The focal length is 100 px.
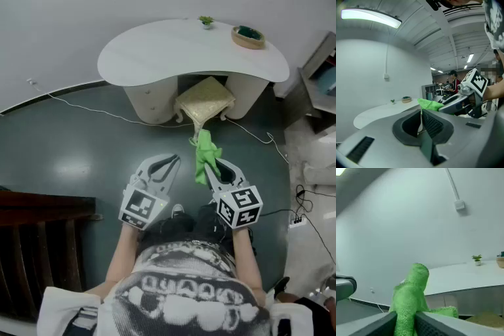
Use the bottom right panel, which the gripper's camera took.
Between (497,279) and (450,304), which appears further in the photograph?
(450,304)

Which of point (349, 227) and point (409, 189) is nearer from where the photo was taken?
point (409, 189)

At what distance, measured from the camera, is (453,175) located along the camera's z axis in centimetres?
100.4

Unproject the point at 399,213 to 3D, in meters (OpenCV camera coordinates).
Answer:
(-0.270, -0.526, 1.345)

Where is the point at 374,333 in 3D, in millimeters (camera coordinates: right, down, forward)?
(-31, 59, 58)

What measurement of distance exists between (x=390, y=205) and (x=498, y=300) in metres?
1.801

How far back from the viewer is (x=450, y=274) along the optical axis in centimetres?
90.7

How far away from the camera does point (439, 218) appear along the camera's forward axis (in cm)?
115.6

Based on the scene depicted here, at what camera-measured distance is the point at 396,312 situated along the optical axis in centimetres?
9.7

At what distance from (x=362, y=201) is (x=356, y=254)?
103.4 cm

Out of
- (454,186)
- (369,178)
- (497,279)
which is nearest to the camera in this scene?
(497,279)

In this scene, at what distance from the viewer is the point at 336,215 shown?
204.9cm

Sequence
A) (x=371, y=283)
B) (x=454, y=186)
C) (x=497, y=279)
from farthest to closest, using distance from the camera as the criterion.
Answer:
(x=371, y=283)
(x=454, y=186)
(x=497, y=279)

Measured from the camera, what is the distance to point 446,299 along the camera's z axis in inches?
29.59

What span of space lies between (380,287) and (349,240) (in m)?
1.215

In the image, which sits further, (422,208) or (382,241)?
(382,241)

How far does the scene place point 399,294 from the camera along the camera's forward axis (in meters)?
0.113

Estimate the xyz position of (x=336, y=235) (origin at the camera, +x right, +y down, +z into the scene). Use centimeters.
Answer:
(-213.1, -46.1, 218.6)

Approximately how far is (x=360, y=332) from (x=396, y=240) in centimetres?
143.4

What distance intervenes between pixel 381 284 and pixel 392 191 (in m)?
1.519

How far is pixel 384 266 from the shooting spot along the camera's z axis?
5.315ft

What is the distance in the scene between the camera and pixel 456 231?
1107 mm

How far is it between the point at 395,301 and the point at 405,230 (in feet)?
4.266
